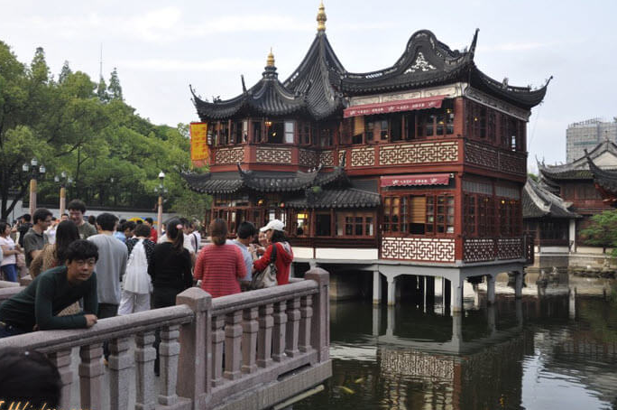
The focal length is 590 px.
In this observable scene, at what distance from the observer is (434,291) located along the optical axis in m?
27.5

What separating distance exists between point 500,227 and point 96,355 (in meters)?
22.6

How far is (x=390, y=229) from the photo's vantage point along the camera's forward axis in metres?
23.2

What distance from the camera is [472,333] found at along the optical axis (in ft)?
61.0

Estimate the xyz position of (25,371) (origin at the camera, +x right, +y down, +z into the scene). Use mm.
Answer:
(-859, 505, 1799)

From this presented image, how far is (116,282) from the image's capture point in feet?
21.5

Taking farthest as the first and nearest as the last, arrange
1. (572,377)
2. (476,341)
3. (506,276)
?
(506,276) > (476,341) > (572,377)

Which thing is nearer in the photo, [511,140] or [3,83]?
[511,140]

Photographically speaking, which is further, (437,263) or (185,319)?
(437,263)

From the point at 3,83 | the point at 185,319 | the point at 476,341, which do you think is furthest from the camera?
the point at 3,83

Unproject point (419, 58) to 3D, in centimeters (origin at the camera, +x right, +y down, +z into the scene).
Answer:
(430, -566, 2296)

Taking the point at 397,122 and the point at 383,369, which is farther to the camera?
the point at 397,122

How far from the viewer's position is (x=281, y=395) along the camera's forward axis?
6.60 m

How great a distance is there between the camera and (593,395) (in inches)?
475

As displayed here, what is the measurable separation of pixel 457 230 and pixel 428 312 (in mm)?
3518

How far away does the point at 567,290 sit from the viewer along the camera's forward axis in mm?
30208

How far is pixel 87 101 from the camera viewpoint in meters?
35.3

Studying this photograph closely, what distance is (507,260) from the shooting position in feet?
80.6

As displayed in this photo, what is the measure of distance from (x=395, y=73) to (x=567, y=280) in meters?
19.6

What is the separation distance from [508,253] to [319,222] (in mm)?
7964

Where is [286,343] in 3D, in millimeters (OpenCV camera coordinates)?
(-265, 1662, 7121)

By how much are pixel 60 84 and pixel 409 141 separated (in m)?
24.1

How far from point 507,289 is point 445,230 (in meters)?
10.7
